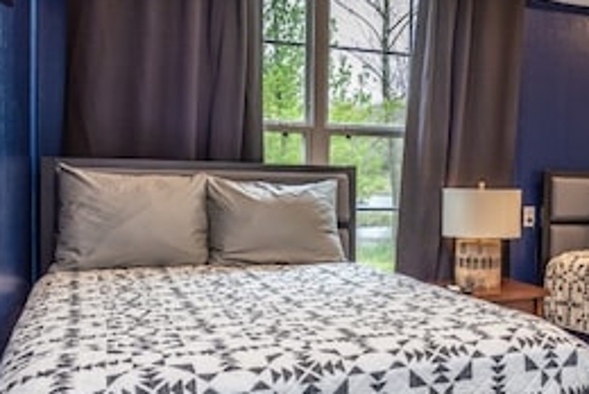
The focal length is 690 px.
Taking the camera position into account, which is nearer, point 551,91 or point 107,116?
point 107,116

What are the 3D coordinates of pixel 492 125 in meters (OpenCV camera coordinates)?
(1.07, -0.39, 3.59)

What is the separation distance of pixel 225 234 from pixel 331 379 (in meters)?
1.54

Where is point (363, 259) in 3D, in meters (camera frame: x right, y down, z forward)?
(0.38, 0.33, 3.65)

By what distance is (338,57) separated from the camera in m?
3.62

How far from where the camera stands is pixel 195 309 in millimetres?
1937

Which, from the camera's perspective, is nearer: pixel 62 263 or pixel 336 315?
pixel 336 315

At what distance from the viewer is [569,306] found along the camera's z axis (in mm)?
3370

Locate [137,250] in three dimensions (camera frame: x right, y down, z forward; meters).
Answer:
(-0.56, 0.20, 2.82)

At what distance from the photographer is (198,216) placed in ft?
9.60

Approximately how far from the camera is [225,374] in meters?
1.39

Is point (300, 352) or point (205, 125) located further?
point (205, 125)

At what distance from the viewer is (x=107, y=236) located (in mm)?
2829

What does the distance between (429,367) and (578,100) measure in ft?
9.62

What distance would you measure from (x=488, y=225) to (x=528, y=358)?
1.70m

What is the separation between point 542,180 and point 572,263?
576 millimetres

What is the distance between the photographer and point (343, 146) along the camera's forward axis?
143 inches

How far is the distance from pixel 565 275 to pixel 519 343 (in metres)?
2.09

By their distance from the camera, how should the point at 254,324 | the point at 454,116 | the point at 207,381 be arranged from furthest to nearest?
1. the point at 454,116
2. the point at 254,324
3. the point at 207,381

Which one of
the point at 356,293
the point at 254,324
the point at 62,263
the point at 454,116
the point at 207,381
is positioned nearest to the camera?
the point at 207,381

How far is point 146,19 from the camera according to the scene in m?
3.25

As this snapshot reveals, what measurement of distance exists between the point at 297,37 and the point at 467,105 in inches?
36.8

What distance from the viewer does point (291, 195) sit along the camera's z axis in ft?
9.84
